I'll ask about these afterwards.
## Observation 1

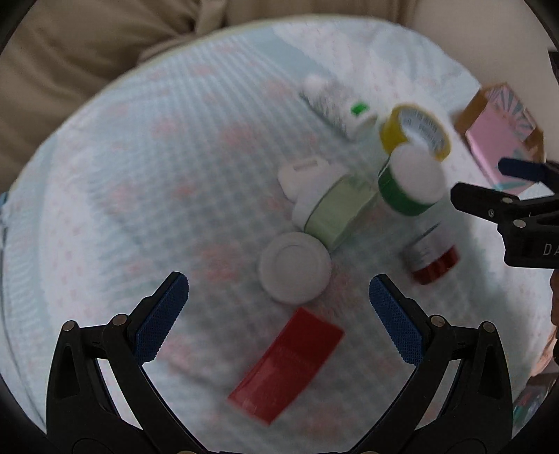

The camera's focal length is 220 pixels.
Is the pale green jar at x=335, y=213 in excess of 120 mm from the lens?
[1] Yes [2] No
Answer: [1] Yes
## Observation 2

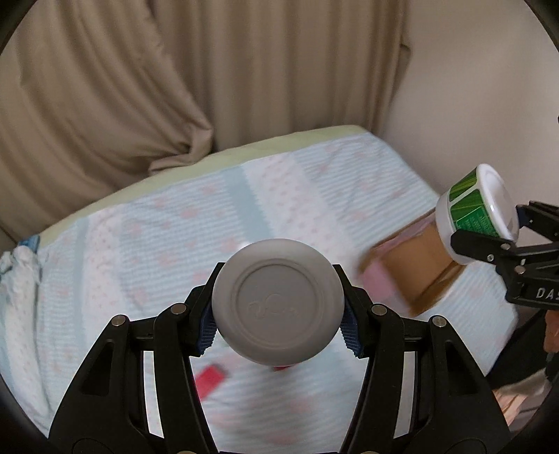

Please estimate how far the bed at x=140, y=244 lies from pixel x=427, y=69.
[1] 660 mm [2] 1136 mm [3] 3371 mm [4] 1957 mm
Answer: [2] 1136 mm
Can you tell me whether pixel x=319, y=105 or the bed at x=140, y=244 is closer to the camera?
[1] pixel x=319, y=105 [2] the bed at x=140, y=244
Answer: [2] the bed at x=140, y=244
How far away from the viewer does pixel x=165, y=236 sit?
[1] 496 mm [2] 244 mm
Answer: [1] 496 mm
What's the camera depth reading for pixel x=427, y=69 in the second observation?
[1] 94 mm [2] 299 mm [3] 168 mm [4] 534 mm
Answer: [4] 534 mm
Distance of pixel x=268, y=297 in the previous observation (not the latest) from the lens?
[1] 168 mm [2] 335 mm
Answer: [1] 168 mm
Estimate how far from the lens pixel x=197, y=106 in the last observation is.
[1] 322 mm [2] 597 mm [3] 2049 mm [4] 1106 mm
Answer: [2] 597 mm
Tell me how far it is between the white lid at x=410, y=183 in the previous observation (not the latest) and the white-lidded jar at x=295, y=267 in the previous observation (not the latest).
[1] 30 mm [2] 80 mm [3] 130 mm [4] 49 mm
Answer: [3] 130 mm
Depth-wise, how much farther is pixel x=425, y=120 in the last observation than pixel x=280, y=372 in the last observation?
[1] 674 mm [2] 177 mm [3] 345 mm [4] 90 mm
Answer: [3] 345 mm
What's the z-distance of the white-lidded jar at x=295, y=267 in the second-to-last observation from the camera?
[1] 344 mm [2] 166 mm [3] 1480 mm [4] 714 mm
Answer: [2] 166 mm
